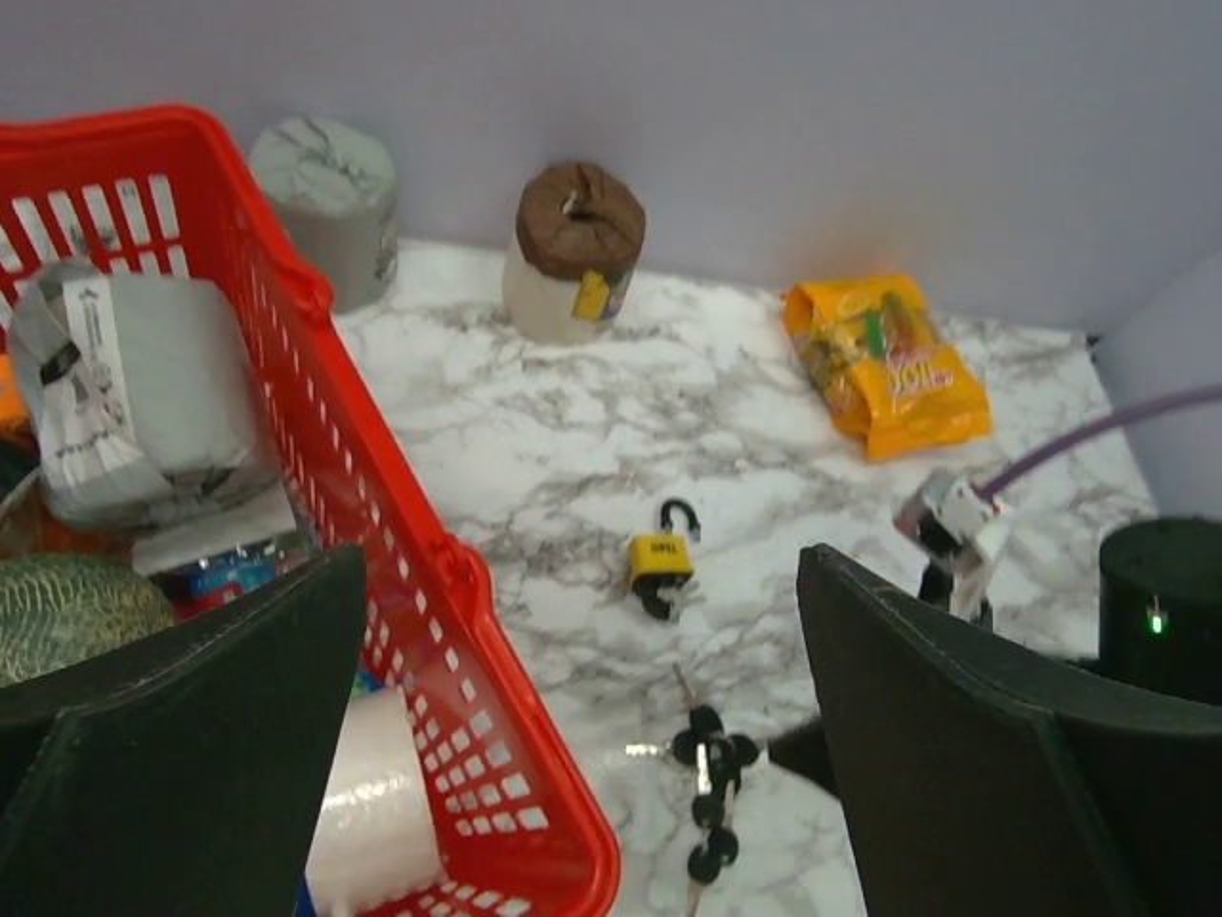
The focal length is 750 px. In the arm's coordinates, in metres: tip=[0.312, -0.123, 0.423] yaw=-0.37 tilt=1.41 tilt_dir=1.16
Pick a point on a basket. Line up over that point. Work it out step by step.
Basket: at (146, 190)
Spot straight below the gripper: (458, 772)
Gap right in the image ≈ -0.207 m
Gap up in the image ≈ 0.276 m
Image right, in the arm's axes = (cos(yaw), sin(yaw)) = (cos(-0.37), sin(-0.37)) = (0.932, -0.362)
Image up, in the arm's axes = (-sin(yaw), cos(yaw)) = (0.362, 0.932)
Move = gap right × image right + gap up × image up = -0.207 × (0.932, -0.362) + 0.276 × (0.362, 0.932) = (-0.093, 0.332) m
New position = tip + move = (0.312, -0.123) + (-0.093, 0.332) = (0.219, 0.209) m
Distance to move = √((-0.093)² + 0.332²) = 0.345 m
Already lined up (within 0.02 m)? 0.345 ≥ 0.02, so no
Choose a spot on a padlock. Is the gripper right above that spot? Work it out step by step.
Padlock: at (659, 562)
Spot straight below the gripper: (458, 772)
Gap right in the image ≈ 0.144 m
Gap up in the image ≈ 0.172 m
Image right, in the arm's axes = (cos(yaw), sin(yaw)) = (cos(-0.37), sin(-0.37)) = (0.932, -0.362)
Image up, in the arm's axes = (-sin(yaw), cos(yaw)) = (0.362, 0.932)
Move = gap right × image right + gap up × image up = 0.144 × (0.932, -0.362) + 0.172 × (0.362, 0.932) = (0.196, 0.108) m
New position = tip + move = (0.312, -0.123) + (0.196, 0.108) = (0.508, -0.015) m
Distance to move = √(0.196² + 0.108²) = 0.224 m
Lined up (within 0.02 m)? 0.224 ≥ 0.02, so no
